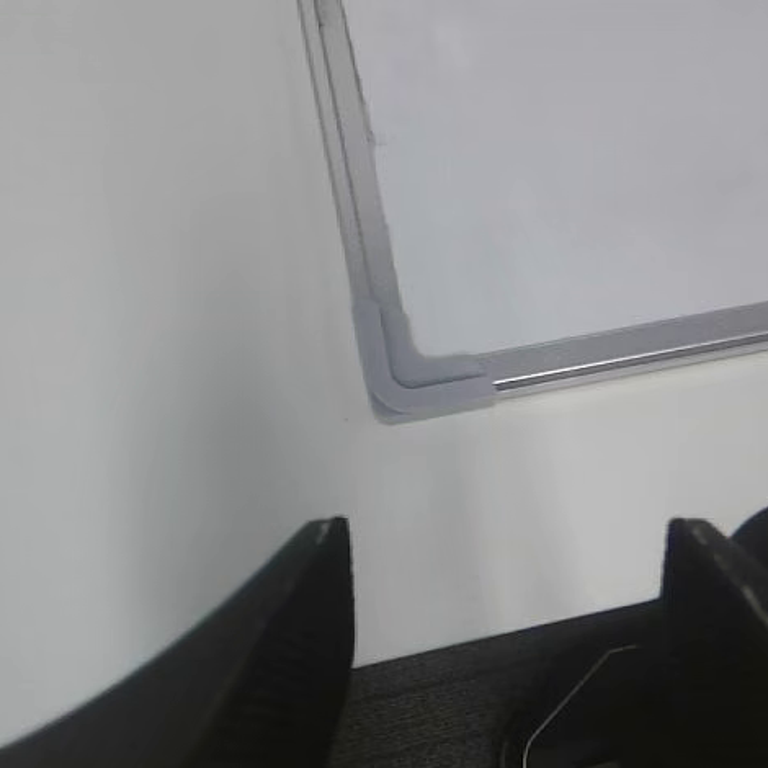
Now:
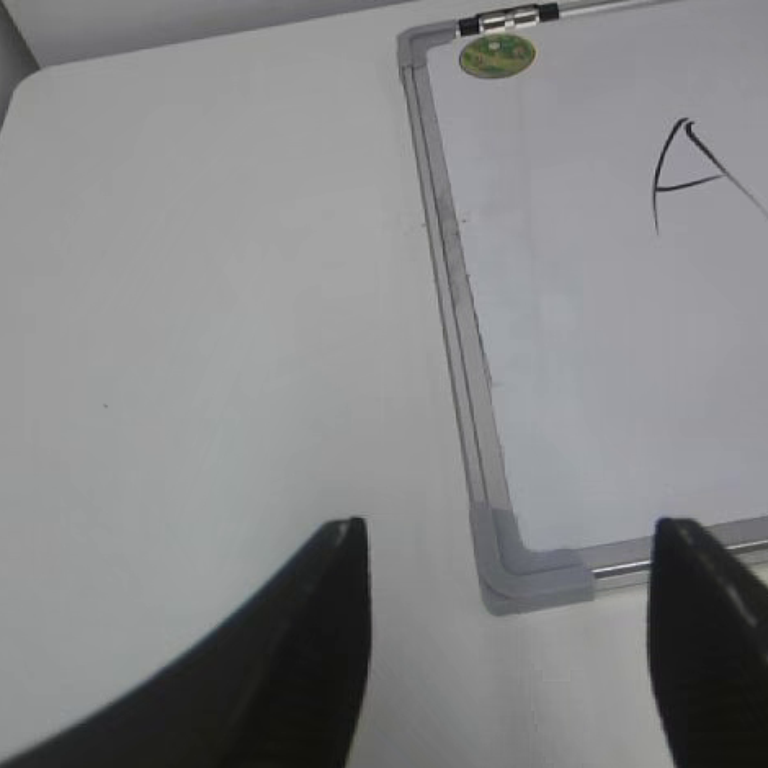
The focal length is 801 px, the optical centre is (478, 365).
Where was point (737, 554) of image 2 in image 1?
[654, 360]
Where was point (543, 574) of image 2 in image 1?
[438, 386]
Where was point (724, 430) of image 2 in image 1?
[653, 210]
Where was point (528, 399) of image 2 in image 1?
[421, 164]
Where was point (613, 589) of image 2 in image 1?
[516, 397]
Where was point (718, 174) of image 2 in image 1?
out of view
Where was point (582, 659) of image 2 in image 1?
[480, 476]
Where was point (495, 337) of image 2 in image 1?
[378, 74]
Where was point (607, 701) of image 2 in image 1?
[505, 520]
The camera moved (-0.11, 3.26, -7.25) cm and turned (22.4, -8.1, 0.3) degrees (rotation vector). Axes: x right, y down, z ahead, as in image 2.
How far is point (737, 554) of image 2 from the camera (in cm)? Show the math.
In image 1: (654, 360)
Lens distortion: small
Corrected for the turn = (654, 360) rotated by (-22.4, 8.1, -0.3) degrees = (799, 696)
Shift in y = 696 - 554 = 142 px
Pixels from centre = 696 - 365 = 331 px
Depth = (focal length · move down - pixels from centre · move ahead) / shift = (801 · 3.26 - 331 · (-7.25)) / 142 = (2611.26 - (-2399.75)) / 142 = 5011.01 / 142 = 35.3 cm
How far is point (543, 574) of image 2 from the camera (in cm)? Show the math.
In image 1: (438, 386)
Lens distortion: small
Corrected for the turn = (438, 386) rotated by (-22.4, 8.1, -0.3) degrees = (556, 721)
Shift in y = 721 - 574 = 147 px
Pixels from centre = 721 - 365 = 356 px
Depth = (focal length · move down - pixels from centre · move ahead) / shift = (801 · 3.26 - 356 · (-7.25)) / 147 = (2611.26 - (-2581)) / 147 = 5192.26 / 147 = 35.3 cm
